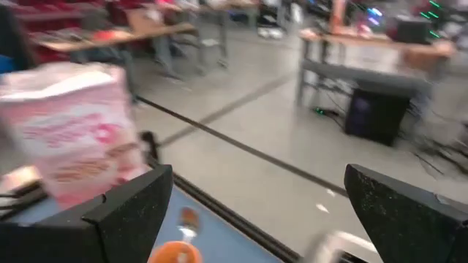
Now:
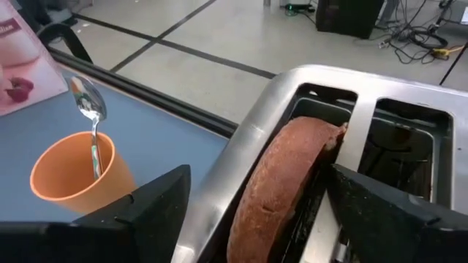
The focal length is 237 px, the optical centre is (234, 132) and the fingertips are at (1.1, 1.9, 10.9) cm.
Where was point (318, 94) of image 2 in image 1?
[351, 257]
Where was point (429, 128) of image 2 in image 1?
out of view
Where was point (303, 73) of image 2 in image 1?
[338, 240]
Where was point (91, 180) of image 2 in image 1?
out of view
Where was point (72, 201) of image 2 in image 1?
out of view
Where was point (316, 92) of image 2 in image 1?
[350, 256]
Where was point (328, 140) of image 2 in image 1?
out of view
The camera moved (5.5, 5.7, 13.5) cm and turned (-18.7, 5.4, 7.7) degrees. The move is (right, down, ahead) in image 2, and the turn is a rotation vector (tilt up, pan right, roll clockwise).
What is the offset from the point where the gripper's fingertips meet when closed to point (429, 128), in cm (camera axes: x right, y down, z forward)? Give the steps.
Match in image 1: out of view, so can't triangulate
Estimated depth ≈ 13.8 cm
Right of the camera = (x - centre x) * depth / focal length = (429 - 234) * 13.8 / 237 = 11.4 cm
Down from the camera = (y - centre y) * depth / focal length = (128 - 132) * 13.8 / 237 = -0.2 cm
From the fingertips = (right, down, depth) - fingertips = (11.4, -0.2, 13.8) - (1.1, 1.9, 10.9) = (10.3, -2.1, 2.9) cm
Between the fingers? no
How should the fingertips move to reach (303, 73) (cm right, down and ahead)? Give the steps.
Match in image 1: (338, 240)
Lens distortion: small
Without the rotation = (338, 240) rotated by (18.7, -5.4, -7.7) degrees = (313, 143)
Parallax in y = 143 - 73 = 70 px
Pixels from centre = 143 - 132 = 11 px
Depth = (focal length * move down - pixels from centre * move ahead) / parallax = (237 * 5.7 - 11 * 13.5) / 70 = (1350.9 - 148.5) / 70 = 1202.4 / 70 = 17.2 cm
Right of the camera = (x - centre x) * depth / focal length = (303 - 234) * 17.2 / 237 = 5.0 cm
Down from the camera = (y - centre y) * depth / focal length = (73 - 132) * 17.2 / 237 = -4.3 cm
From the fingertips = (right, down, depth) - fingertips = (5.0, -4.3, 17.2) - (1.1, 1.9, 10.9) = (3.9, -6.2, 6.3) cm
Between the fingers? no
